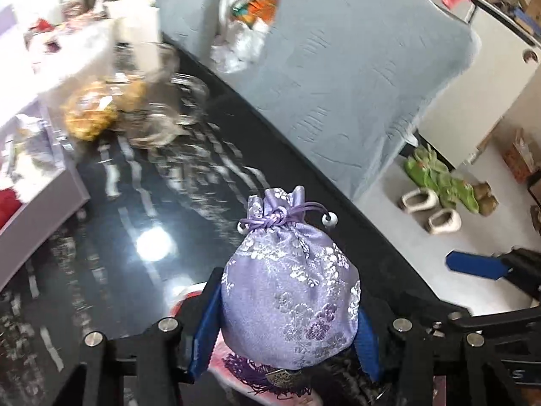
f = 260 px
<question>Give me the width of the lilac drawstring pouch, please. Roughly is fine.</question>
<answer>5 cm.</answer>
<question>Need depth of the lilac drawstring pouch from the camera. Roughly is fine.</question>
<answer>9 cm.</answer>
